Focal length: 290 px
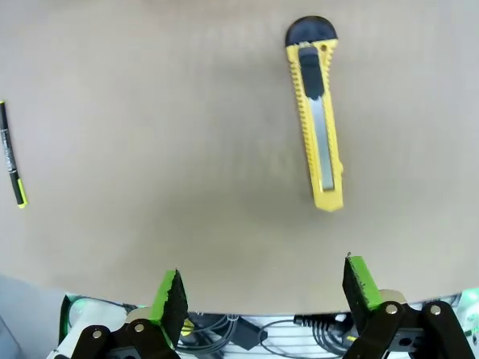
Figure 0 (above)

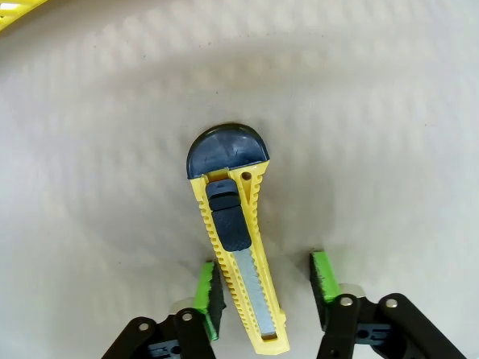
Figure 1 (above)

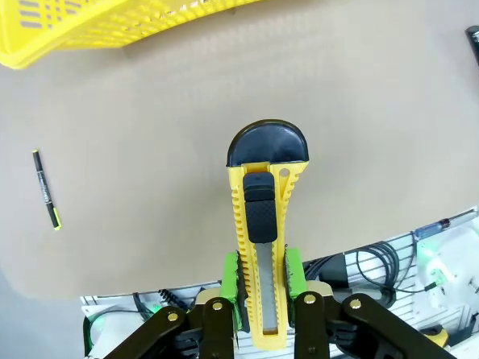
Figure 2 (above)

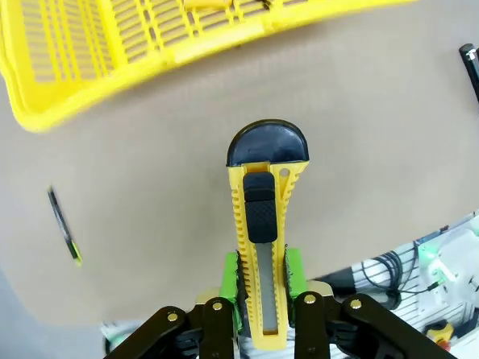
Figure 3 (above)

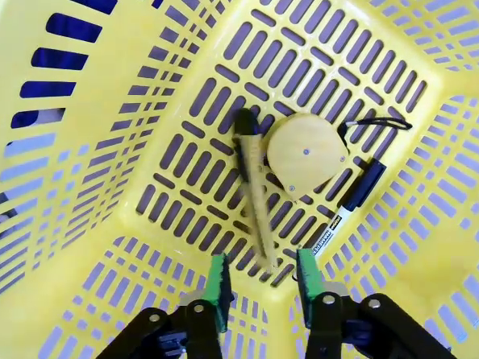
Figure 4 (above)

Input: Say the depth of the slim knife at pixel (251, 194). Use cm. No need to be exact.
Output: 24 cm
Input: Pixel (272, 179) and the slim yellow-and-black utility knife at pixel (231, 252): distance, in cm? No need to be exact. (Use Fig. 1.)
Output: 4 cm
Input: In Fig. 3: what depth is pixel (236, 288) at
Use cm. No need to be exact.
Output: 12 cm
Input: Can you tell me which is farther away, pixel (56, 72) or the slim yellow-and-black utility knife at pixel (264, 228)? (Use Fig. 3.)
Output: pixel (56, 72)
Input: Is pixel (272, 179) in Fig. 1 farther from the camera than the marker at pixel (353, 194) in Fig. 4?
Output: no
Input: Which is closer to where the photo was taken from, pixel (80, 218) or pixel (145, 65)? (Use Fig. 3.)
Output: pixel (145, 65)
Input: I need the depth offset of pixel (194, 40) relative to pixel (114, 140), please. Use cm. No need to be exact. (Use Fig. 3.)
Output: -20 cm
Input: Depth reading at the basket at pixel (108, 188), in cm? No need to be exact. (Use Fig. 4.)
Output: 20 cm
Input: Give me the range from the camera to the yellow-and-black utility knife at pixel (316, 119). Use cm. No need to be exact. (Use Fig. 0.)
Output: 20 cm
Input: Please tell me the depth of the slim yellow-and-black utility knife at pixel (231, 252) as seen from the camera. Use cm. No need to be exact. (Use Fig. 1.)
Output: 14 cm
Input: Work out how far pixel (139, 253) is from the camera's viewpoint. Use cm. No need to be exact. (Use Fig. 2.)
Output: 42 cm
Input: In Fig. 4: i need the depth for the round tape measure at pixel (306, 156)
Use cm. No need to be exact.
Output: 22 cm
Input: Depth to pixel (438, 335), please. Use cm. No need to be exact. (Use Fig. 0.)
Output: 7 cm
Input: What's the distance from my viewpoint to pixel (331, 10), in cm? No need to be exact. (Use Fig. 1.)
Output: 11 cm
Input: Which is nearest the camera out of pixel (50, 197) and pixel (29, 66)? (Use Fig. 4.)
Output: pixel (29, 66)
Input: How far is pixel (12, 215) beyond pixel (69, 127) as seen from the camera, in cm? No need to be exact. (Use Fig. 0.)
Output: 6 cm
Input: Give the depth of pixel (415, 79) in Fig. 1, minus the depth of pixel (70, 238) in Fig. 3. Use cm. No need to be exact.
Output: -31 cm
